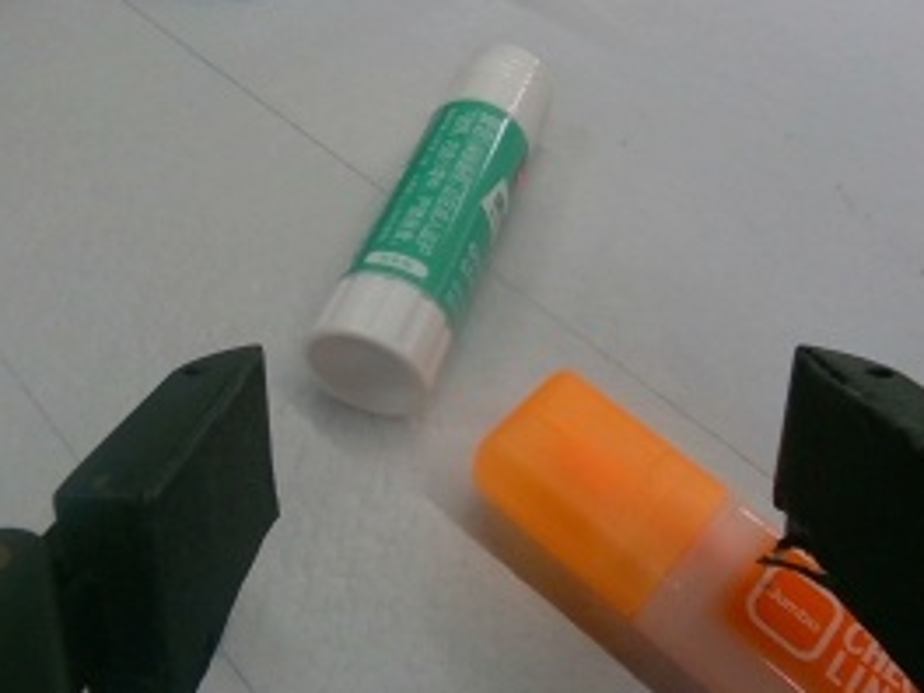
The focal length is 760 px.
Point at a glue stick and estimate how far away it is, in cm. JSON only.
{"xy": [439, 225], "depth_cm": 14.9}
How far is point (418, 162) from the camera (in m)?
0.16
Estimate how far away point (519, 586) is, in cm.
13.2
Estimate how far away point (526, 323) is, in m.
0.17
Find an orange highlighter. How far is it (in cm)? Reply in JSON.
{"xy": [645, 540], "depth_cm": 11.8}
